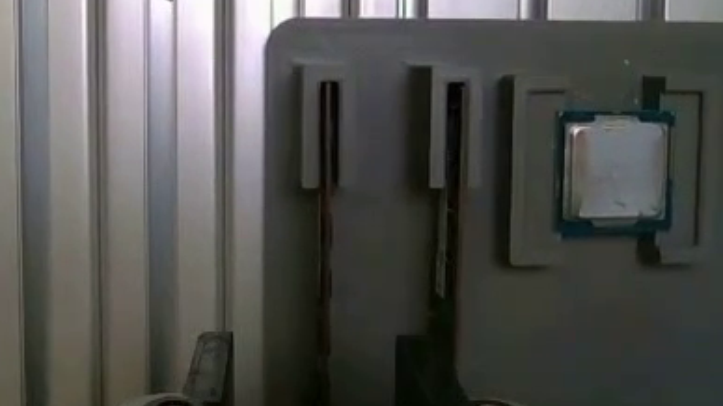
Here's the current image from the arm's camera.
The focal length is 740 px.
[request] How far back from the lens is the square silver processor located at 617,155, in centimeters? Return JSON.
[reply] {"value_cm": 22.2}
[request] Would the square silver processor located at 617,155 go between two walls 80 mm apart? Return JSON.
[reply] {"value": true}
